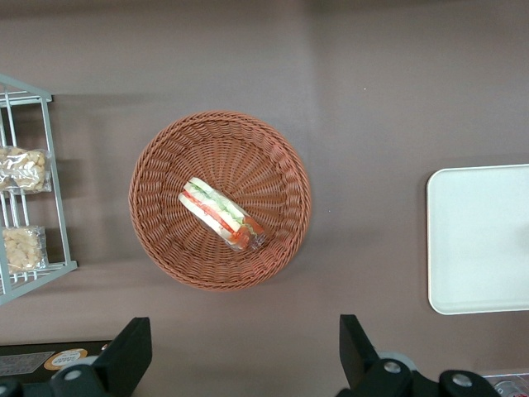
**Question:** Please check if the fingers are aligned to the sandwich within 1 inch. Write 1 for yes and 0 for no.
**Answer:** 0

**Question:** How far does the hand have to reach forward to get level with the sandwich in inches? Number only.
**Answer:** 12.4

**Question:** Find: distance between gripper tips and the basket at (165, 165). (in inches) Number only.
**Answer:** 17.1

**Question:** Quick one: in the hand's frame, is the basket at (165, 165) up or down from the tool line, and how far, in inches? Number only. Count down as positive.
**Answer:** -2.0

